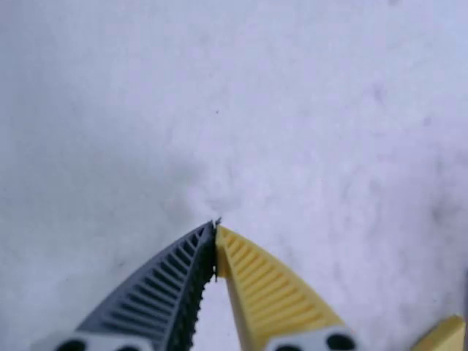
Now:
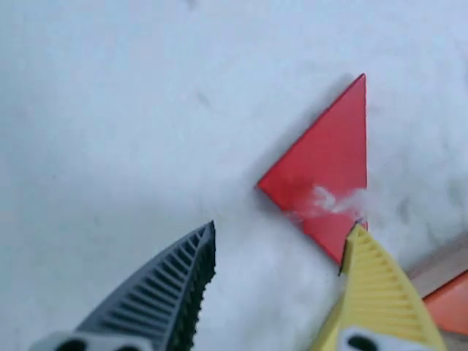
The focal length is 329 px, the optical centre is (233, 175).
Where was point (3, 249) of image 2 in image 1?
[129, 178]
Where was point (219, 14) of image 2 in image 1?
[411, 19]
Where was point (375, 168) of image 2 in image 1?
out of view
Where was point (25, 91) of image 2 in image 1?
[201, 29]
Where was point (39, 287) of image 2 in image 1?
[154, 226]
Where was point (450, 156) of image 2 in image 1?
out of view
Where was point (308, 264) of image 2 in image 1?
[419, 285]
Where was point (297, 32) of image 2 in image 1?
out of view
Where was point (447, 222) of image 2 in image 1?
out of view
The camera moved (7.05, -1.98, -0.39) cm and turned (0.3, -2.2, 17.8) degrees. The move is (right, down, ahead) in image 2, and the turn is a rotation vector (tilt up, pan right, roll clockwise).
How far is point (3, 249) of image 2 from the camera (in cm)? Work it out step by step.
Same point in image 1: (129, 178)
Lens distortion: small
With the camera's turn undone = (129, 178) rotated by (-0.3, 2.2, -17.8) degrees = (149, 209)
Parallax in x = 149 - 3 = 146 px
Pixels from centre = 149 - 233 = -84 px
Depth = (focal length × move right - pixels from centre × move ahead) / parallax = (329 × 7.05 - (-84) × (-0.39)) / 146 = (2319.45 - 32.76) / 146 = 2286.69 / 146 = 15.7 cm
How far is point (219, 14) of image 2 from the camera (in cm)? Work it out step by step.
Same point in image 1: (411, 19)
Lens distortion: small
With the camera's turn undone = (411, 19) rotated by (-0.3, 2.2, -17.8) degrees = (369, -31)
Parallax in x = 369 - 219 = 150 px
Pixels from centre = 369 - 233 = 136 px
Depth = (focal length × move right - pixels from centre × move ahead) / parallax = (329 × 7.05 - 136 × (-0.39)) / 150 = (2319.45 - (-53.04)) / 150 = 2372.49 / 150 = 15.8 cm
